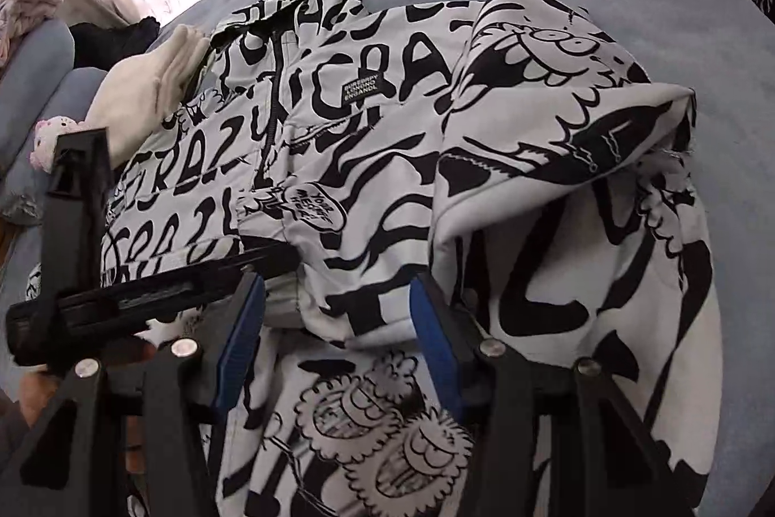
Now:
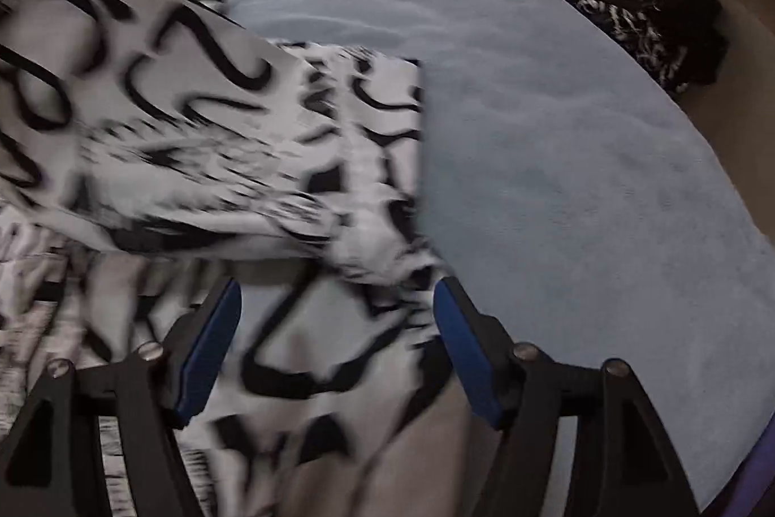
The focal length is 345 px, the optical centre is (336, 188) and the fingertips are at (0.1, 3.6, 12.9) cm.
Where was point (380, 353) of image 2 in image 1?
[646, 265]
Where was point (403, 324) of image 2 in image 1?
[656, 239]
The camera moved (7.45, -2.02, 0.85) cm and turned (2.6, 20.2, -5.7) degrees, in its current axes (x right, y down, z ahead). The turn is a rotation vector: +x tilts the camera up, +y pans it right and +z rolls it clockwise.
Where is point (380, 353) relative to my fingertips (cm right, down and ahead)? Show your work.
In image 1: (646, 265)
Lens distortion: too large to triangulate
Depth by eye ≈ 14.3 cm
Right of the camera ≈ 2.0 cm
Down from the camera ≈ 7.4 cm
From the fingertips = (right, down, depth) − fingertips = (2.0, 7.4, 14.3) − (0.1, 3.6, 12.9) = (1.9, 3.8, 1.4) cm
Between the fingers? no
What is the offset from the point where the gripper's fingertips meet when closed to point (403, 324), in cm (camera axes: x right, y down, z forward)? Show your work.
In image 1: (656, 239)
Lens distortion: too large to triangulate
Depth by eye ≈ 15.4 cm
Right of the camera ≈ 3.2 cm
Down from the camera ≈ 6.5 cm
From the fingertips = (right, down, depth) − fingertips = (3.2, 6.5, 15.4) − (0.1, 3.6, 12.9) = (3.1, 2.9, 2.5) cm
Between the fingers? no
